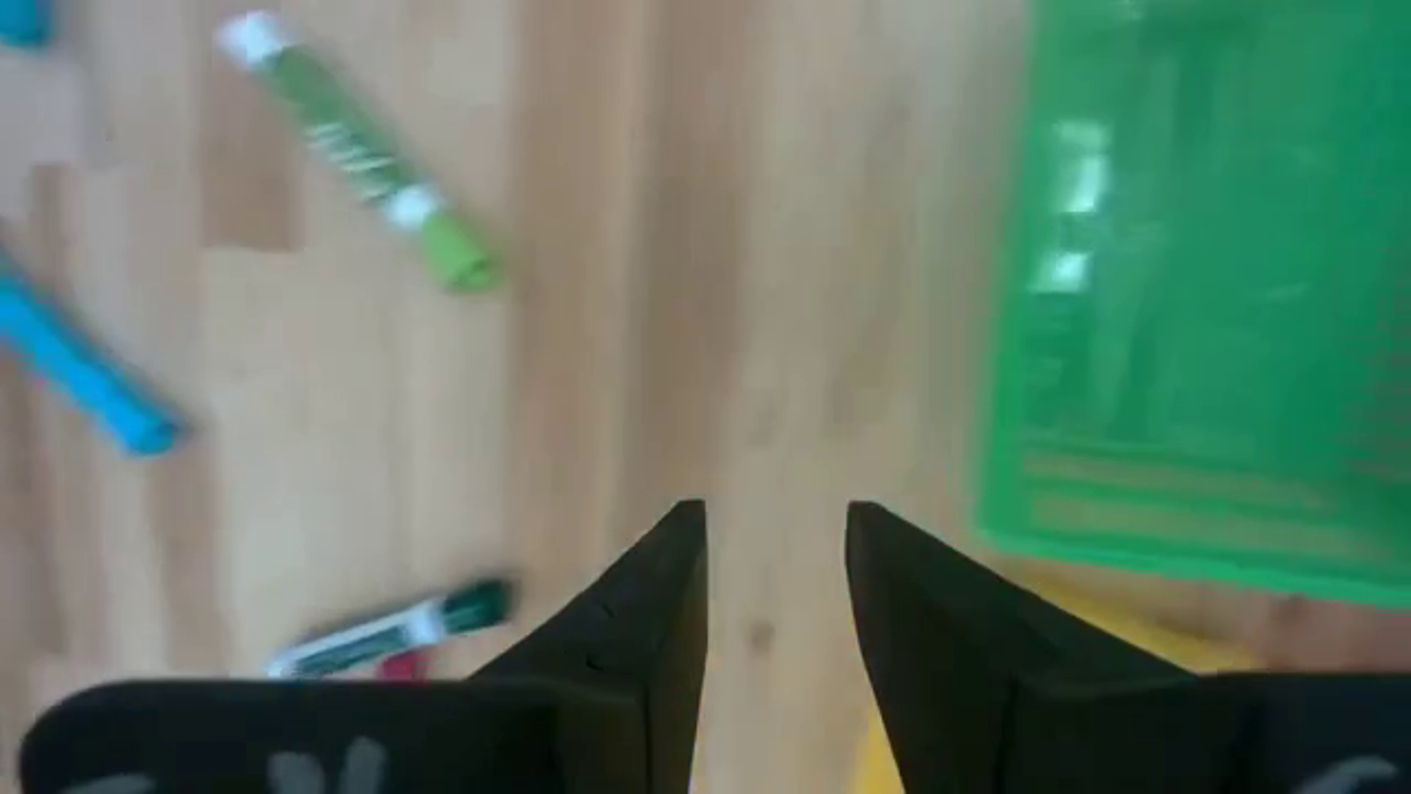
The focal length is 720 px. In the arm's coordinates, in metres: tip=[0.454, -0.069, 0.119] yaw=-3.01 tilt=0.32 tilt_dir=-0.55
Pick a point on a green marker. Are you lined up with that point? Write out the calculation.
Green marker: pixel (345, 135)
Spot straight below the gripper: (840, 400)
Offset right in the picture ~ -0.168 m
Offset up in the picture ~ 0.086 m
Picture right, in the arm's axes = (cos(yaw), sin(yaw)) = (cos(-3.01), sin(-3.01)) = (-0.991, -0.131)
Picture up, in the arm's axes = (-sin(yaw), cos(yaw)) = (0.131, -0.991)
Move = offset right * picture right + offset up * picture up = -0.168 * (-0.991, -0.131) + 0.086 * (0.131, -0.991) = (0.178, -0.063) m
Target = tip + move = (0.454, -0.069) + (0.178, -0.063) = (0.632, -0.132) m
Distance to move = sqrt(0.178**2 + (-0.063)**2) = 0.189 m
Lined up (within 0.02 m)? 0.189 >= 0.02, so no
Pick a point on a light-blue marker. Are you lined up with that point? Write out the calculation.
Light-blue marker: pixel (47, 340)
Spot straight below the gripper: (840, 400)
Offset right in the picture ~ -0.326 m
Offset up in the picture ~ 0.012 m
Picture right, in the arm's axes = (cos(yaw), sin(yaw)) = (cos(-3.01), sin(-3.01)) = (-0.991, -0.131)
Picture up, in the arm's axes = (-sin(yaw), cos(yaw)) = (0.131, -0.991)
Move = offset right * picture right + offset up * picture up = -0.326 * (-0.991, -0.131) + 0.012 * (0.131, -0.991) = (0.325, 0.031) m
Target = tip + move = (0.454, -0.069) + (0.325, 0.031) = (0.779, -0.038) m
Distance to move = sqrt(0.325**2 + 0.031**2) = 0.326 m
Lined up (within 0.02 m)? 0.326 >= 0.02, so no
